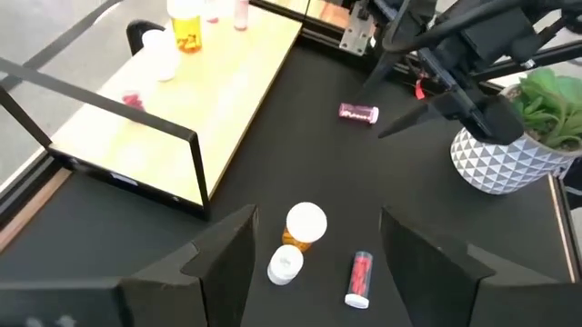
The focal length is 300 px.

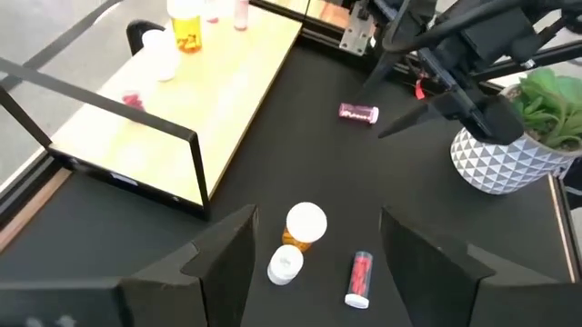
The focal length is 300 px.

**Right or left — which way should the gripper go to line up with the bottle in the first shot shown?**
Left.

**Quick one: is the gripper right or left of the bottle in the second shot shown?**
Right.

